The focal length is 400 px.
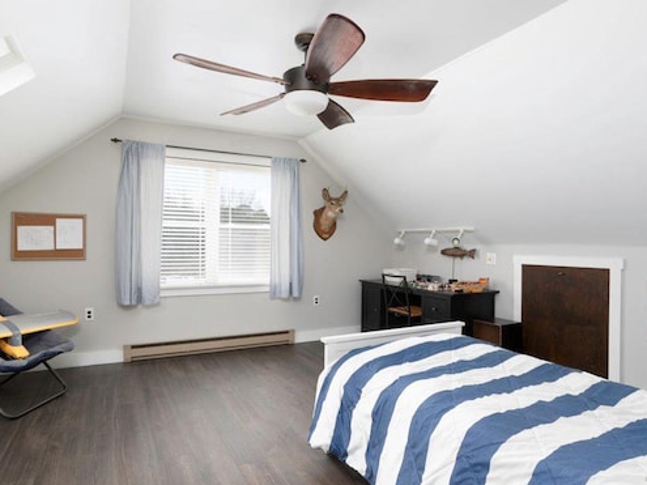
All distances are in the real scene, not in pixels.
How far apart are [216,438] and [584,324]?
3.10 metres

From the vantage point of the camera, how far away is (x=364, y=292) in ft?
16.9

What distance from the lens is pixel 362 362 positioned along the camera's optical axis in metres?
2.16

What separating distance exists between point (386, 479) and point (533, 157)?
2356mm

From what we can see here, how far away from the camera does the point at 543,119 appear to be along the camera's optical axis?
2.55 m

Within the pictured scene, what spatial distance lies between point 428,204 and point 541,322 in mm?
1578

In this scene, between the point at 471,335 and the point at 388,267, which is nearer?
the point at 471,335

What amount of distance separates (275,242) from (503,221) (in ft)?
7.89

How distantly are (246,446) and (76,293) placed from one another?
2487mm

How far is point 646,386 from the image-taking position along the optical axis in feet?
9.93

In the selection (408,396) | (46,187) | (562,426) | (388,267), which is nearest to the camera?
(562,426)

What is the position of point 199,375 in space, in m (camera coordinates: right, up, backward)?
(-1.15, -1.23, -3.63)

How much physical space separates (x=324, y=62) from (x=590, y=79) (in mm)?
1448

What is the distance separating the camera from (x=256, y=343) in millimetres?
4598

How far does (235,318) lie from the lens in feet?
14.7

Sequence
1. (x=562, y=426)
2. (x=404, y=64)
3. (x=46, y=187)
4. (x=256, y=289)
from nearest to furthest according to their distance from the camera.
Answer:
(x=562, y=426) < (x=404, y=64) < (x=46, y=187) < (x=256, y=289)

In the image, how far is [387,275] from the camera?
4773 mm

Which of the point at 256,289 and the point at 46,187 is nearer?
the point at 46,187

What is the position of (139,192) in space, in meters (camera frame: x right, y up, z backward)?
(-1.84, 0.49, -3.94)

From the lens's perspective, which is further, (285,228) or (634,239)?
(285,228)

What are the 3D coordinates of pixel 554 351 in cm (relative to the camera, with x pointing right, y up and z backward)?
(210, -99, -363)

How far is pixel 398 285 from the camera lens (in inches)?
182

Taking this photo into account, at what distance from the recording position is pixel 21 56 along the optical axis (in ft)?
6.80
